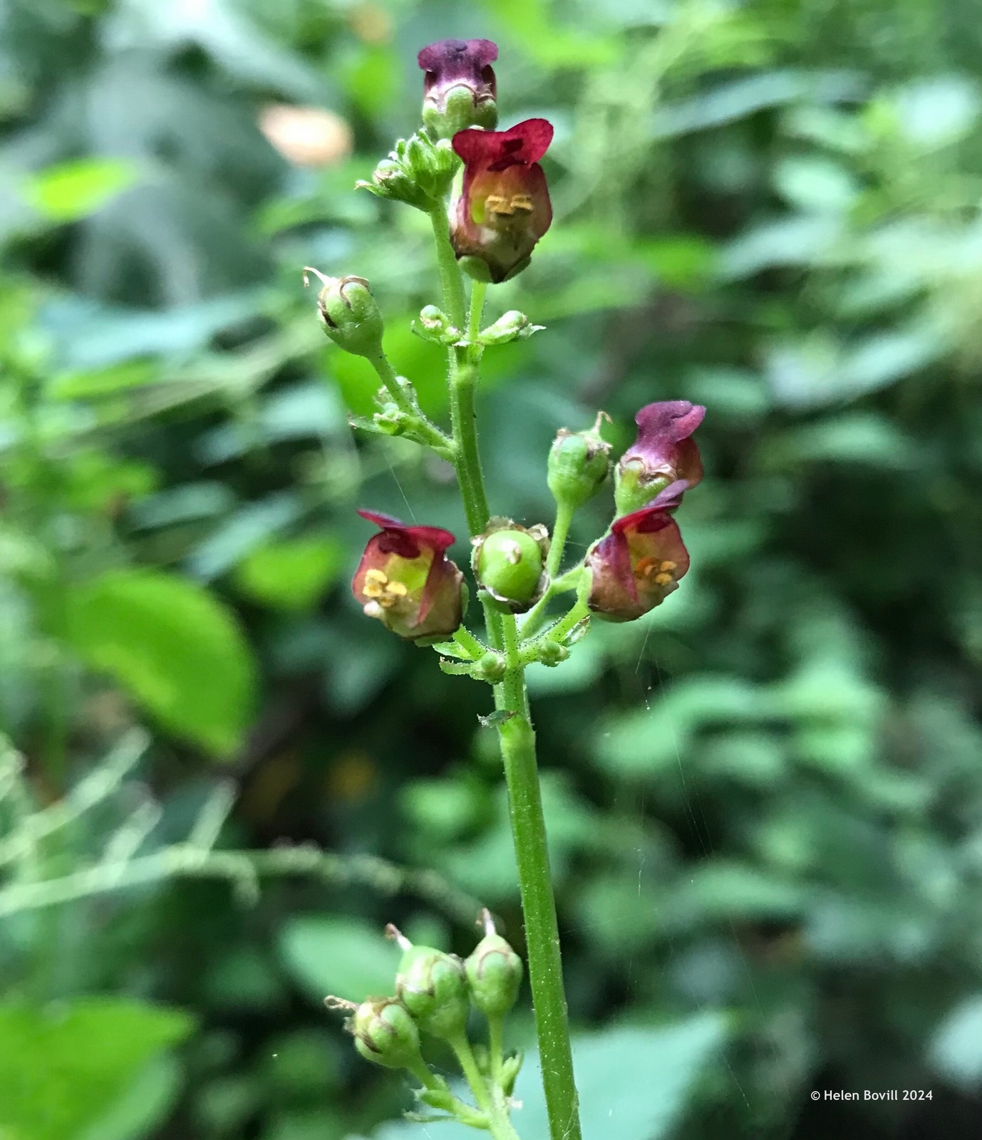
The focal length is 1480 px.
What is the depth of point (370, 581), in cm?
9.5
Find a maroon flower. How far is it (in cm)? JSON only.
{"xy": [502, 197], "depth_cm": 9.5}
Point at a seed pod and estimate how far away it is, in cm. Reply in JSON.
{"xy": [432, 987], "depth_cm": 10.3}
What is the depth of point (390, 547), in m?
0.095
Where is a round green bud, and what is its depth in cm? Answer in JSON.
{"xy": [494, 974], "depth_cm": 10.3}
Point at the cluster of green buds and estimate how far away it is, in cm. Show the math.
Pixel: (446, 1019)
Opposite edges: (393, 926), (480, 1126)
Span in pixels = sqrt((480 - 393)^2 + (1126 - 926)^2) = 218 px
True span: about 1.5 cm
Depth = focal length * true span / span in pixels = 1480 * 1.5 / 218 = 10.2 cm
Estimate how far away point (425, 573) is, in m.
0.096
